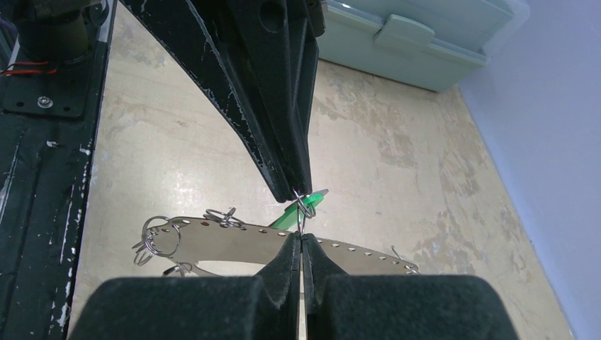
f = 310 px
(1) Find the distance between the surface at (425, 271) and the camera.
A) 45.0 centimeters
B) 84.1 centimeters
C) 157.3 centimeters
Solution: A
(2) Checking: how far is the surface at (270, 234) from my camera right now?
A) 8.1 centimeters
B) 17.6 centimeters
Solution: B
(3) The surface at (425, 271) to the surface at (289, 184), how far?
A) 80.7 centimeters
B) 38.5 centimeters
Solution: B
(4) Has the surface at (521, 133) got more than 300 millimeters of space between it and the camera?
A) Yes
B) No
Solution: A
